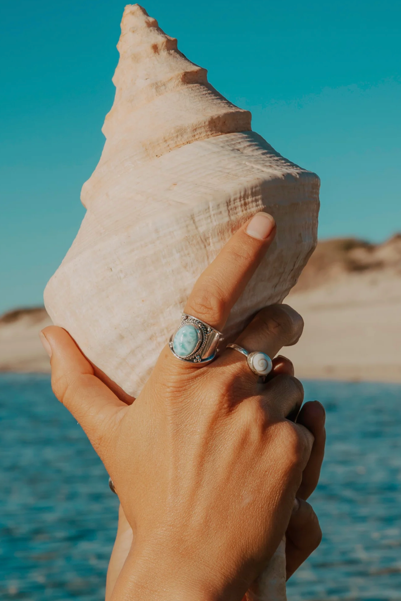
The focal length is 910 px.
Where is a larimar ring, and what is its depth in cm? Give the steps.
Location: (195, 340)
Endpoints: (175, 331), (216, 351)
Apparent span = sqrt((216 - 175)^2 + (351 - 331)^2) = 46 px
Physical span ≈ 2.3 cm
Depth = focal length * physical span / apparent span = 910 * 2.3 / 46 = 45.5 cm
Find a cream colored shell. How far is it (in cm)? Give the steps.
Location: (171, 211)
Endpoints: (129, 391), (204, 72)
Apparent span = sqrt((204 - 129)^2 + (391 - 72)^2) = 328 px
Physical span ≈ 18.1 cm
Depth = focal length * physical span / apparent span = 910 * 18.1 / 328 = 50.2 cm
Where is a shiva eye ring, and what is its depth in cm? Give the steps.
Location: (255, 360)
Endpoints: (229, 343), (271, 370)
Apparent span = sqrt((271 - 229)^2 + (370 - 343)^2) = 50 px
Physical span ≈ 2.5 cm
Depth = focal length * physical span / apparent span = 910 * 2.5 / 50 = 45.5 cm
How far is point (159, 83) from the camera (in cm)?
52.9
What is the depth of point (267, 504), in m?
0.451
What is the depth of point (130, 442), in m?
0.467
